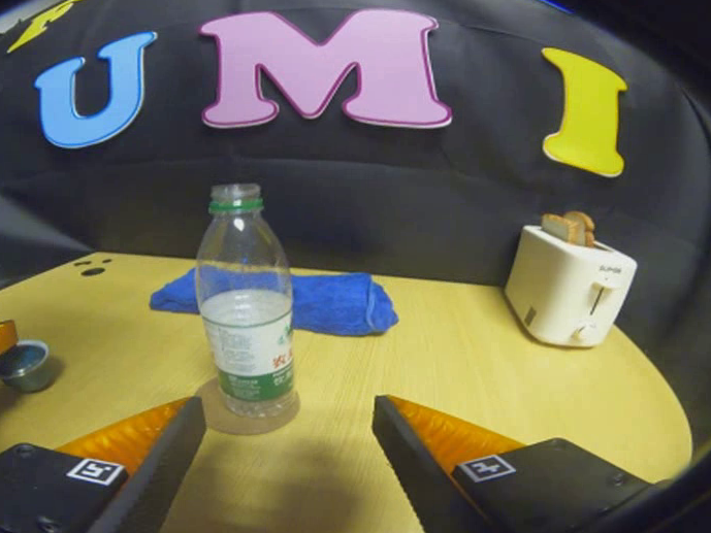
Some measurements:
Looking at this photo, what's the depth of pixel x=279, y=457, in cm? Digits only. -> 20.0
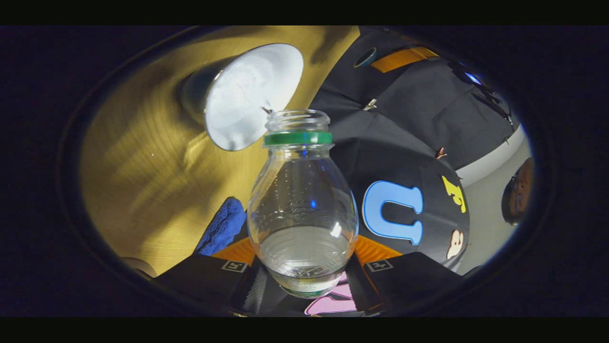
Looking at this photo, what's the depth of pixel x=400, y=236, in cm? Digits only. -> 42.5
